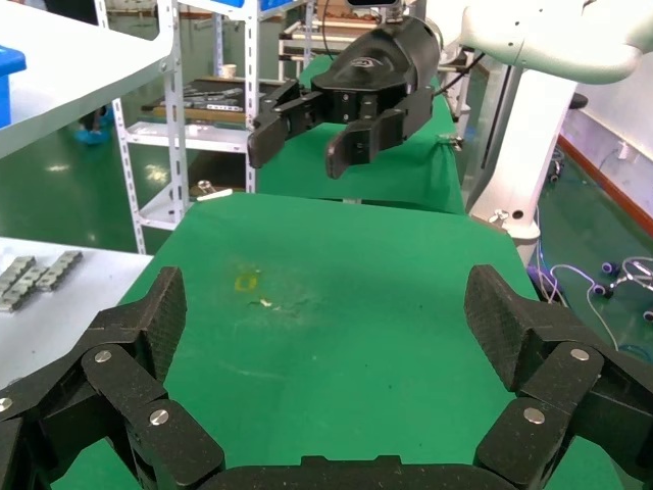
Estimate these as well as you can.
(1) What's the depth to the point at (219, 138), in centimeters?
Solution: The camera is 153.6 centimeters from the point at (219, 138).
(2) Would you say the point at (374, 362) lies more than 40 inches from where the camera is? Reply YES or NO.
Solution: NO
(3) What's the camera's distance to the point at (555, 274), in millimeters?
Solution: 2353 millimeters from the camera.
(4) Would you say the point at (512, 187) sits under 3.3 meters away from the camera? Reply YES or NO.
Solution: YES
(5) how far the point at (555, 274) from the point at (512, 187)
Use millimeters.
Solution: That's roughly 719 millimeters.
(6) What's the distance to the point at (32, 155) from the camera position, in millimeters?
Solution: It's about 2852 millimeters away.
